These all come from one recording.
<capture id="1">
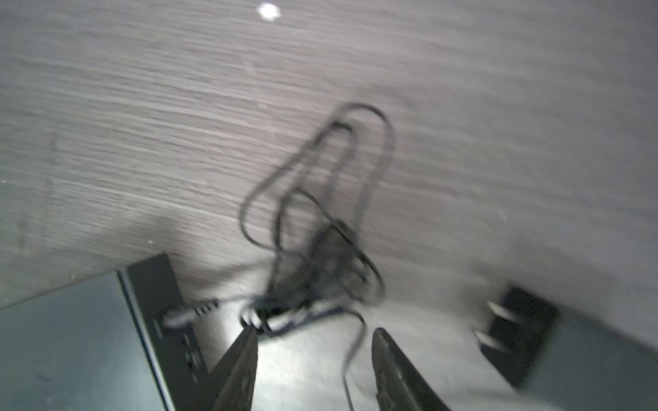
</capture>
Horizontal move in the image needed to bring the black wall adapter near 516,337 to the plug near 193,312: left.
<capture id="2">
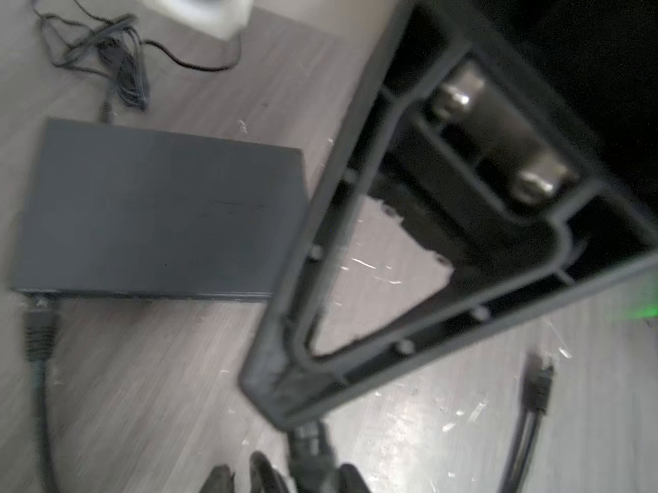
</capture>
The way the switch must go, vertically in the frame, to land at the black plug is down.
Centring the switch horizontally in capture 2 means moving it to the right.
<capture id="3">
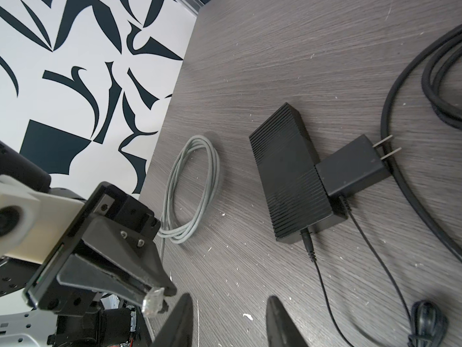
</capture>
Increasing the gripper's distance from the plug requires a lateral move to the left.
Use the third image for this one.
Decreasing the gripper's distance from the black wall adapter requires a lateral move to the right.
